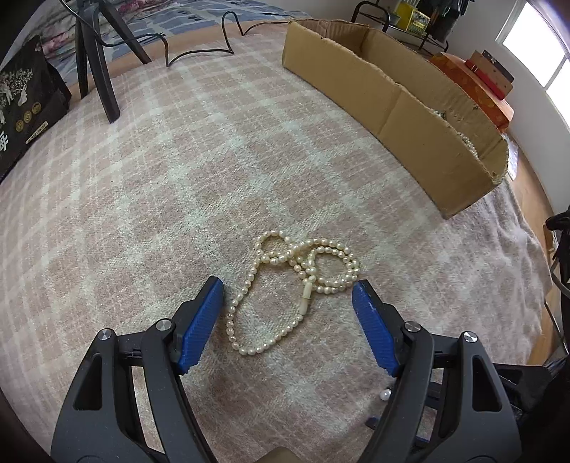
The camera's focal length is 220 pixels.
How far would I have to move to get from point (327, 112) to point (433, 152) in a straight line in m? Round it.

0.10 metres

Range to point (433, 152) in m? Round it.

0.14 metres

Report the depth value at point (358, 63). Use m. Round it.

0.14 metres

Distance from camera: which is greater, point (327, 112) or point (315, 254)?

point (327, 112)

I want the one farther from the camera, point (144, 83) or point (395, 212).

point (144, 83)

